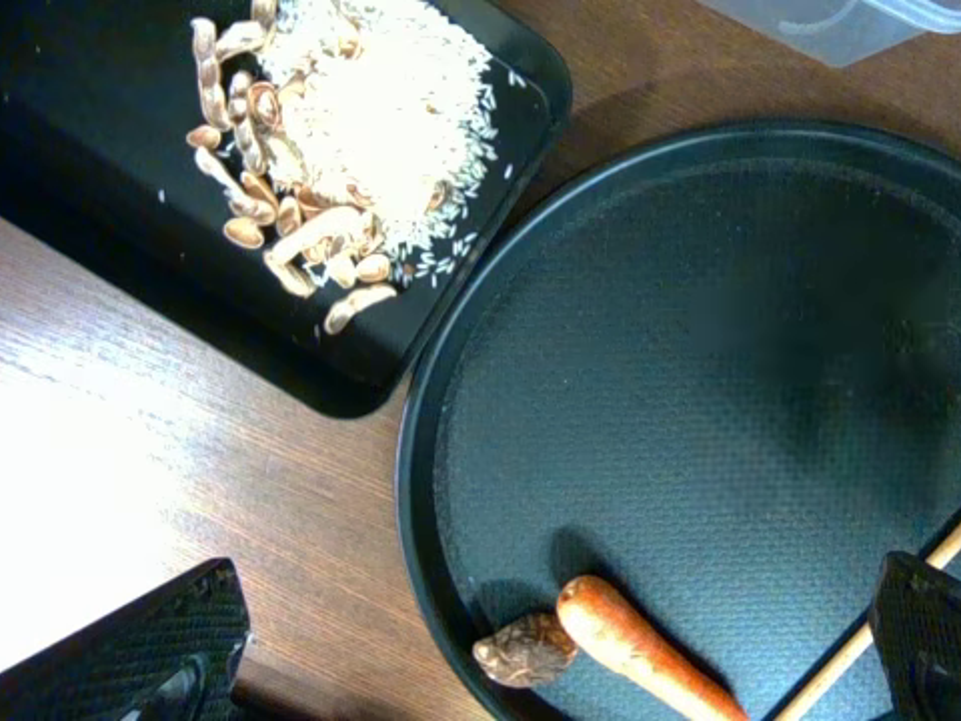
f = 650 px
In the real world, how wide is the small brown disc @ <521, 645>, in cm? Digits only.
4.6
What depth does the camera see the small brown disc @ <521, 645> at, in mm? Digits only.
336
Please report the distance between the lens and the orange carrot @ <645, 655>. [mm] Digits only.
334
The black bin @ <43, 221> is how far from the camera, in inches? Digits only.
11.9
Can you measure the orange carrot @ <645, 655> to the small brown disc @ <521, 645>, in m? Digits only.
0.064
